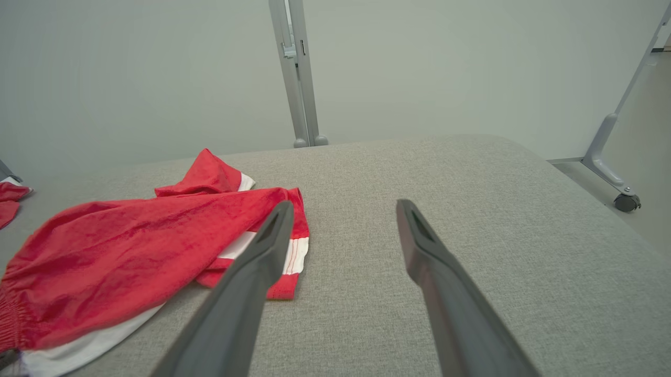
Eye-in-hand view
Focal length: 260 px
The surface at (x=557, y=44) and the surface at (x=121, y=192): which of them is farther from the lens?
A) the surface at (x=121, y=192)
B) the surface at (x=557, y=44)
B)
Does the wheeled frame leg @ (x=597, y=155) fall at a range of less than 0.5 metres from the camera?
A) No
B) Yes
A)
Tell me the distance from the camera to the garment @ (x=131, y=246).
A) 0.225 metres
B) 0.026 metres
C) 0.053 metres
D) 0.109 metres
A)
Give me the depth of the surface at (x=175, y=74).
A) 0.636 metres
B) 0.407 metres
A)
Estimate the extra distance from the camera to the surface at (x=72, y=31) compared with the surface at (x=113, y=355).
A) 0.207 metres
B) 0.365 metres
B)
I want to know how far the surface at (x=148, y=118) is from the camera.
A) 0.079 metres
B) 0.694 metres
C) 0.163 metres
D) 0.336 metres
B)
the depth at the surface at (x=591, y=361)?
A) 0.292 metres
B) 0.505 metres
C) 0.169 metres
C)
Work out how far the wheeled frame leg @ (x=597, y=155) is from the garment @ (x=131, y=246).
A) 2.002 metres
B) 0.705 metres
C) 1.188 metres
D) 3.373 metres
C)
